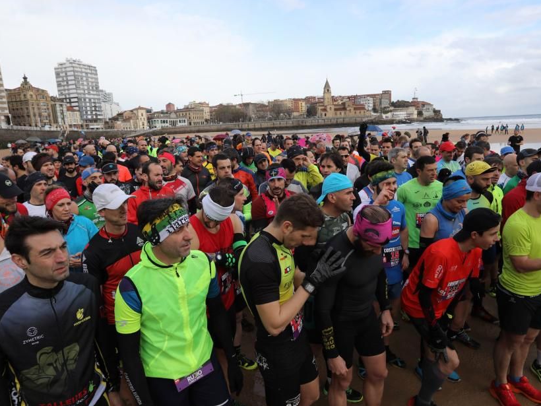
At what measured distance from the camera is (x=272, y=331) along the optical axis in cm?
232

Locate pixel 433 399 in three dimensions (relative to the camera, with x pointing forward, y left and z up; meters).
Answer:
(3.47, -1.71, -2.07)

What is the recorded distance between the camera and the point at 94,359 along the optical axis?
2.29 metres

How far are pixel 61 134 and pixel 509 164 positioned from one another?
238ft

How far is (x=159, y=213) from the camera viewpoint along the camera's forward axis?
7.46 ft

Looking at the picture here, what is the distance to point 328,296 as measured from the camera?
8.85ft

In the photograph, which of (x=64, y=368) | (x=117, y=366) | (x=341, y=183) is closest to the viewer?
(x=64, y=368)

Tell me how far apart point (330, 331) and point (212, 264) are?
1103 mm

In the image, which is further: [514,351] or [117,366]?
[514,351]

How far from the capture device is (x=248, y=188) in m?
6.53

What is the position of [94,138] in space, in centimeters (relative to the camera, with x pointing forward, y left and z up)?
(6876, 3692, 1349)

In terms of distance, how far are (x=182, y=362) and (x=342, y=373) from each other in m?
1.31

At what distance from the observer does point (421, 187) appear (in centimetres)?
475

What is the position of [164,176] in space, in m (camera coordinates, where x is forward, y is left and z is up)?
(6.22, 2.00, 0.50)

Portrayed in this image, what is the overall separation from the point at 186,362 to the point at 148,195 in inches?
140

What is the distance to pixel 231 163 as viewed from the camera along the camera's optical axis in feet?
20.9

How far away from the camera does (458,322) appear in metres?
4.09

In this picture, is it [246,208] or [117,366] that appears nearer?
[117,366]

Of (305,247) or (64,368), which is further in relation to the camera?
(305,247)

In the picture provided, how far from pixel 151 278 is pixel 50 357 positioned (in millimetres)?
736

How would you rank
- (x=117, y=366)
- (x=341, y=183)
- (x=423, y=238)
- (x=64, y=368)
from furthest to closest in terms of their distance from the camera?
(x=423, y=238) > (x=341, y=183) > (x=117, y=366) > (x=64, y=368)

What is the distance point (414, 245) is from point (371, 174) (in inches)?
45.9

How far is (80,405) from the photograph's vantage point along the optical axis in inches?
84.7
